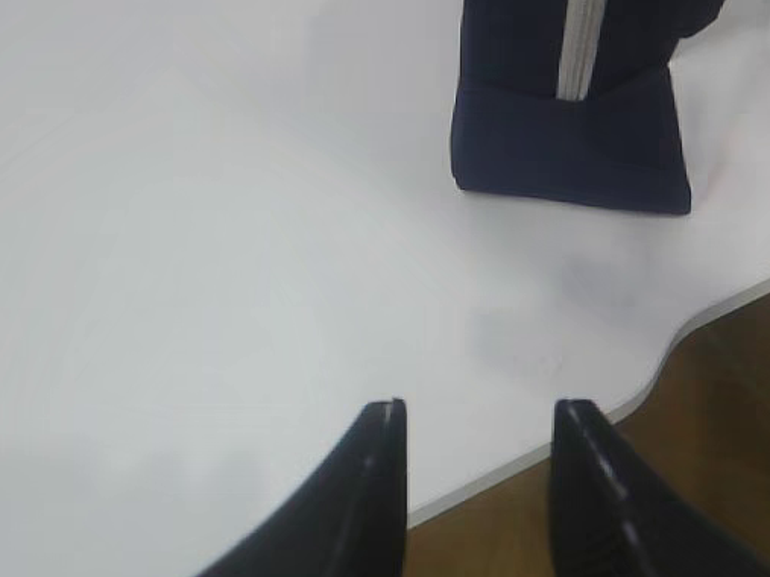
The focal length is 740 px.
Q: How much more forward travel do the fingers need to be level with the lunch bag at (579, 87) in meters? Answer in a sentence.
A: The remaining forward travel before the fingers are even with the lunch bag at (579, 87) is 0.260 metres.
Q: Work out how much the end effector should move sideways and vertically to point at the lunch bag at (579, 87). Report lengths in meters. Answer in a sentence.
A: Aiming the tool tip at the lunch bag at (579, 87) without moving forward requires 0.050 metres to the right and 0.024 metres up.
